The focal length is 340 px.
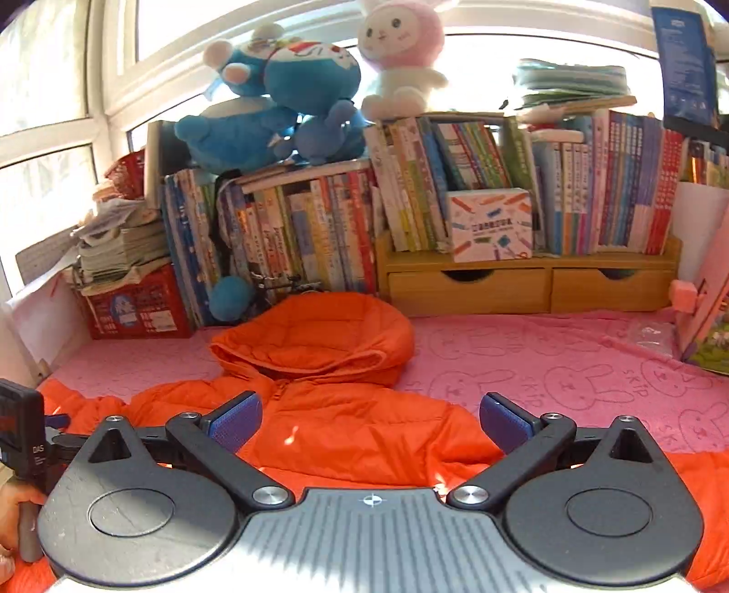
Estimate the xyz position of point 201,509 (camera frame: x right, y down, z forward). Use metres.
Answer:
(-0.030, 0.034, 0.047)

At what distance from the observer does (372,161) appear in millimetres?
479

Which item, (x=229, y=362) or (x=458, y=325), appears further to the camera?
(x=458, y=325)

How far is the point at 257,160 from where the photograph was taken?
472 mm

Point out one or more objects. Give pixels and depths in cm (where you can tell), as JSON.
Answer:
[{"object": "jacket", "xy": [346, 424], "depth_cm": 27.8}, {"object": "wooden drawer shelf", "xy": [524, 283], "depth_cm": 44.4}, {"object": "hood", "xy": [319, 338], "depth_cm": 43.1}, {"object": "pink board", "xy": [706, 310]}]

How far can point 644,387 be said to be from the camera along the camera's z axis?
287 mm

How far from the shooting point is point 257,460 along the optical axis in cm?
25.9

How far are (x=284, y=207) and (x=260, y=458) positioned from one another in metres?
0.376

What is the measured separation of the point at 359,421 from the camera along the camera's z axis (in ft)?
0.919

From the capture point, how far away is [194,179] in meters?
0.463

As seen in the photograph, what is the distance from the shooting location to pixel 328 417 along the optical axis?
29.1cm

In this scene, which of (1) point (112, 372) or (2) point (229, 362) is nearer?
(2) point (229, 362)

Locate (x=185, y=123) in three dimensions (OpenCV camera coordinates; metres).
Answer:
(-0.283, -0.285, 0.399)

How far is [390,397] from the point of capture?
297mm

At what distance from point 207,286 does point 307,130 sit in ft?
1.003

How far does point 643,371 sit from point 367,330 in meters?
0.353

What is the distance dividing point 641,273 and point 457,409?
37.6 centimetres
